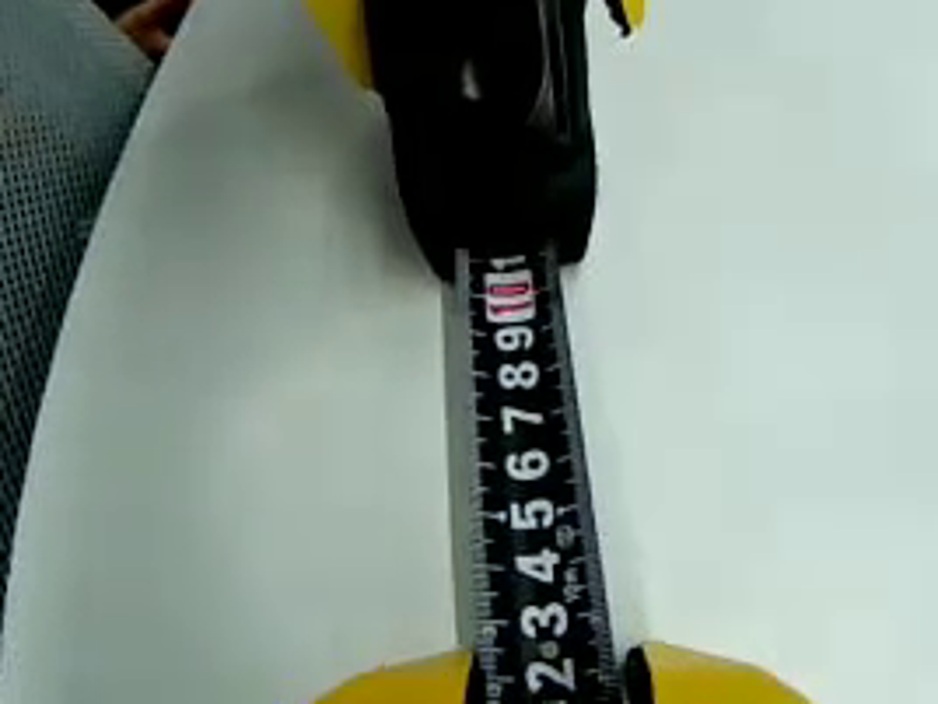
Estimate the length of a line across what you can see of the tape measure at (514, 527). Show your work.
Real size ≈ 2.1 cm
Edges: (471, 532), (593, 520)
Size in pixels = sqrt((593 - 471)^2 + (532 - 520)^2) = 123 px
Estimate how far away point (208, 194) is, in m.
0.201
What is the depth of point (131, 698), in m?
0.117
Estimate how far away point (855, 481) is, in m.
0.141
